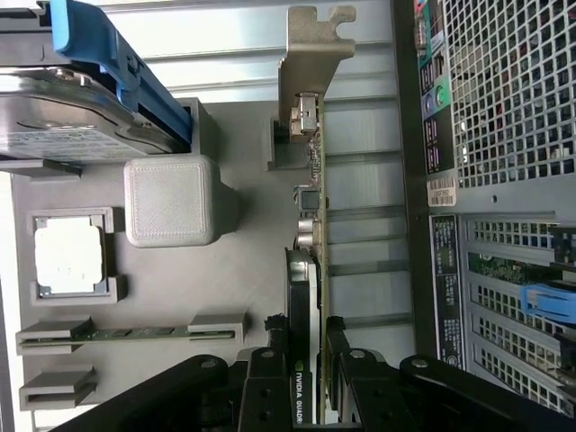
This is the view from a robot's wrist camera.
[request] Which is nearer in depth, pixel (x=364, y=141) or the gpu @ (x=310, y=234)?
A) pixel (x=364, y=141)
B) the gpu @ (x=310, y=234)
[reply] B
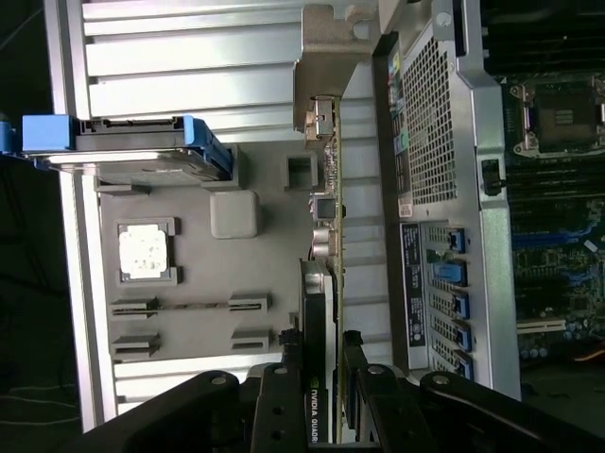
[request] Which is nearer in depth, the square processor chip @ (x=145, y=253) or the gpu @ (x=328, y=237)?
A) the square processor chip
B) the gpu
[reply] B
